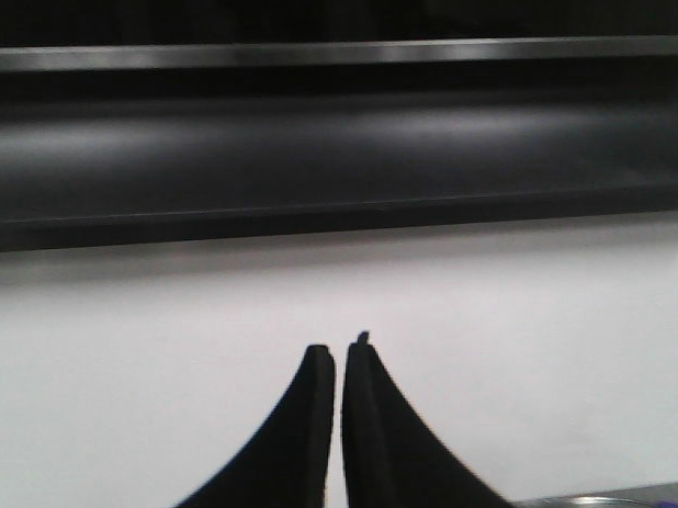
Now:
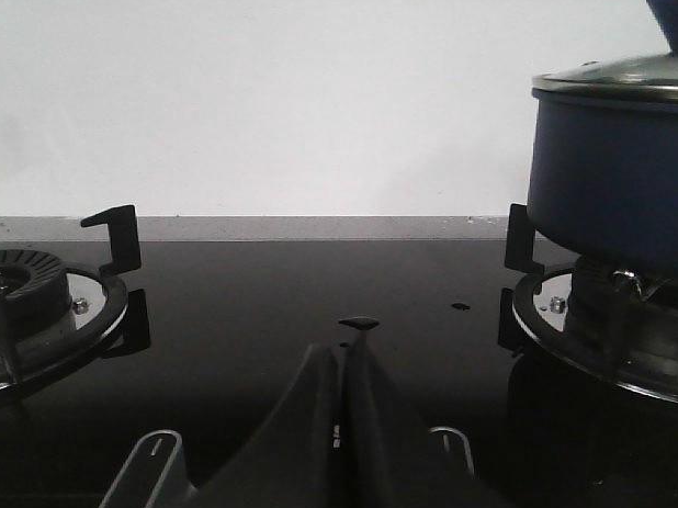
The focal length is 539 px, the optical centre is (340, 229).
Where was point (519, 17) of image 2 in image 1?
[453, 316]
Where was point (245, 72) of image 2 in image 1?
[154, 393]
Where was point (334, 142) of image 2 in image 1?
hidden
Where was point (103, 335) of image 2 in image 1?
out of view
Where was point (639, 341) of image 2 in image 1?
out of view
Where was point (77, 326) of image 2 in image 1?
out of view
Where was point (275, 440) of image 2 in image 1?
on the gripper
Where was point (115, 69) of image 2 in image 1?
out of view
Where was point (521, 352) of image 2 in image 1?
out of view
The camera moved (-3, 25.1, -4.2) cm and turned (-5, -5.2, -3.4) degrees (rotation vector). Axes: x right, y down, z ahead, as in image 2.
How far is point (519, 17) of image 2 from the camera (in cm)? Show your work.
In image 1: (453, 316)
Lens distortion: small
With the camera's turn undone = (453, 316) rotated by (5, 5.2, 3.4) degrees = (500, 278)
Disparity in y = 278 - 17 = 261 px
Pixels from centre = 278 - 229 = 49 px
Depth = (focal length * move down - pixels from centre * move ahead) / disparity = (539 * 25.1 - 49 * (-4.2)) / 261 = (13528.9 - (-205.8)) / 261 = 13734.7 / 261 = 52.6 cm
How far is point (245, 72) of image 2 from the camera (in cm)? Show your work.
In image 1: (154, 393)
Lens distortion: small
With the camera's turn undone = (154, 393) rotated by (5, 5.2, 3.4) degrees = (203, 330)
Disparity in y = 330 - 72 = 258 px
Pixels from centre = 330 - 229 = 101 px
Depth = (focal length * move down - pixels from centre * move ahead) / disparity = (539 * 25.1 - 101 * (-4.2)) / 258 = (13528.9 - (-424.2)) / 258 = 13953.1 / 258 = 54.1 cm
